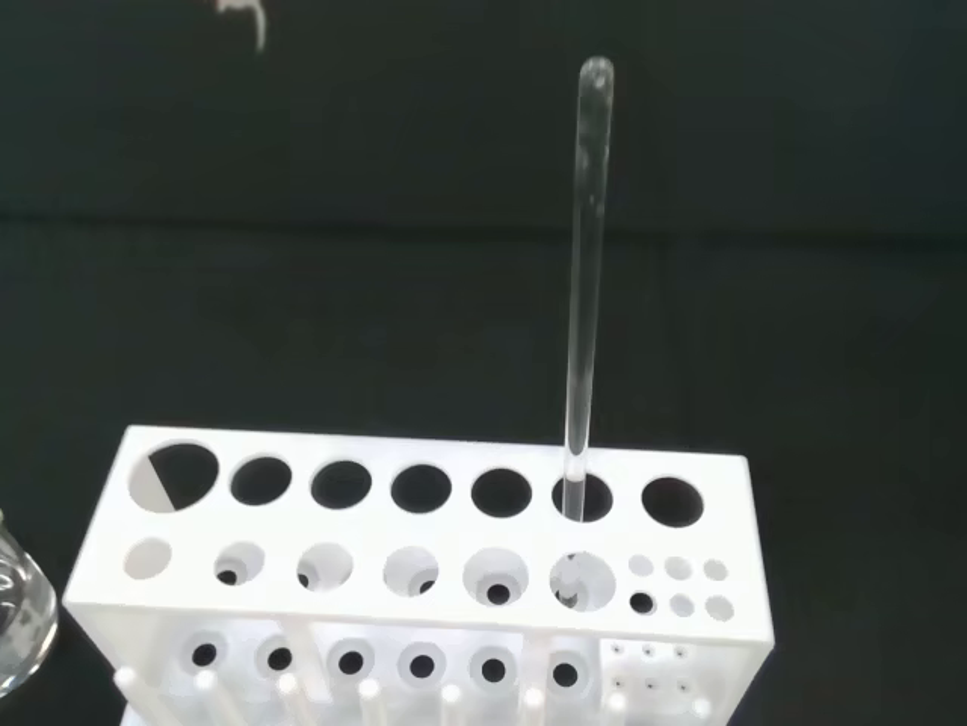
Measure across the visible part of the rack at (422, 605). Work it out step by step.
Physical size: about 22.6 cm
Opposite edges: (71, 575), (763, 575)
Size in pixels = 763 - 71 = 692 px
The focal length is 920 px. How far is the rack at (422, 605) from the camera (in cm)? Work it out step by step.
Depth = focal length * physical size / size in pixels = 920 * 22.6 / 692 = 30.0 cm
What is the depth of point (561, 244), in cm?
53.1
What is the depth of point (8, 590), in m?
0.348
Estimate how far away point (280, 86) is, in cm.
62.8
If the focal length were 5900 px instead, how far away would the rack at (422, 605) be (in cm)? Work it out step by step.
Depth = focal length * physical size / size in pixels = 5900 * 22.6 / 692 = 192.7 cm
